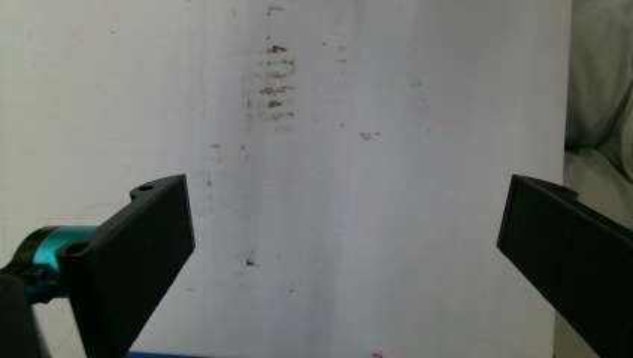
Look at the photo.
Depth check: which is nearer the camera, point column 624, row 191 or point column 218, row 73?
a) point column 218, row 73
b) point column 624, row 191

a) point column 218, row 73

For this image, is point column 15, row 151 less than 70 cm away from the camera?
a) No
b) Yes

b) Yes

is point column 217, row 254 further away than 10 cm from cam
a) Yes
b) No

a) Yes

